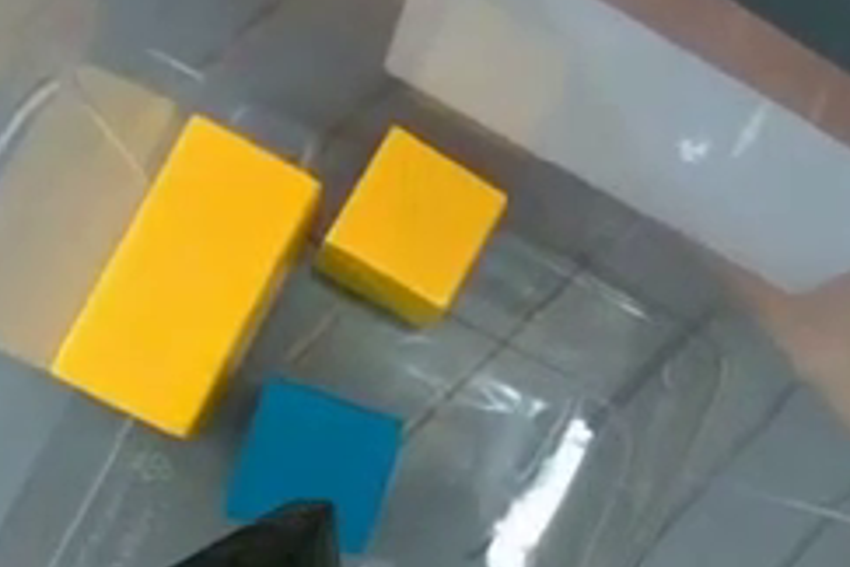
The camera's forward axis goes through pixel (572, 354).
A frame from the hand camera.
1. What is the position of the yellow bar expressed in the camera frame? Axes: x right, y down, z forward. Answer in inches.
(-3.1, -0.7, 9.2)
